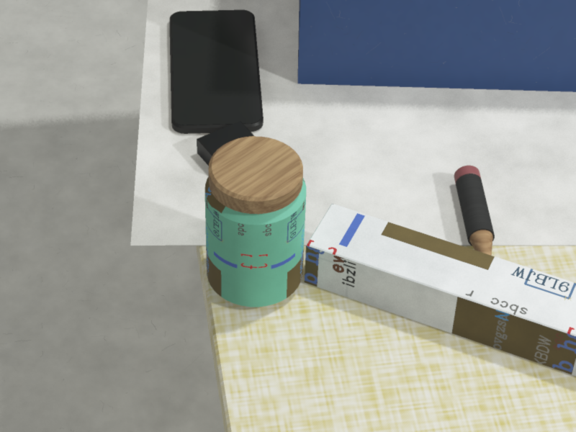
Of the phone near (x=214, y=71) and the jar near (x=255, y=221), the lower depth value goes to the jar.
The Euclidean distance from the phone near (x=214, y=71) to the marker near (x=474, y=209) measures 244 mm.
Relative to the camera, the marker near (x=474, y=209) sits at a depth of 1031 mm.
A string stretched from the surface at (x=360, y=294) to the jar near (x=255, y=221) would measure 105 mm.
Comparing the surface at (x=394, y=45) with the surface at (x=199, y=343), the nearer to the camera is the surface at (x=394, y=45).
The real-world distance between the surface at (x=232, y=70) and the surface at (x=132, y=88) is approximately 960 mm.
